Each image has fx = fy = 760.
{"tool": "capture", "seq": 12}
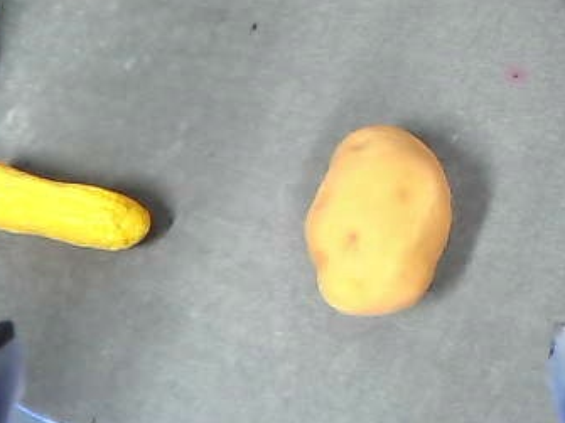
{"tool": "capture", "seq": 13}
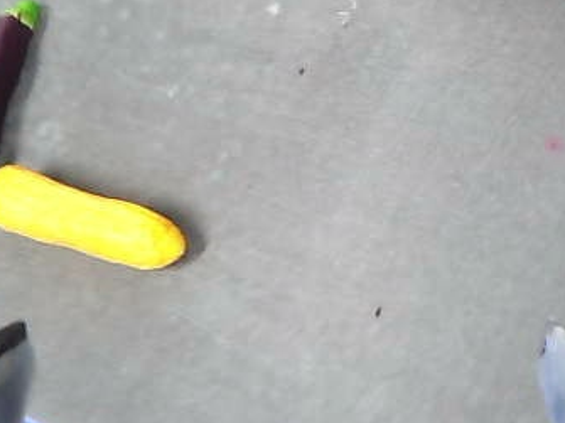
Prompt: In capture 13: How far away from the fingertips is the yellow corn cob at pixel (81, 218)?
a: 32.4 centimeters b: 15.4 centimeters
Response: a

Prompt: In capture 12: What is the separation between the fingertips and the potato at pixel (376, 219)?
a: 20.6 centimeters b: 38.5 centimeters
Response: a

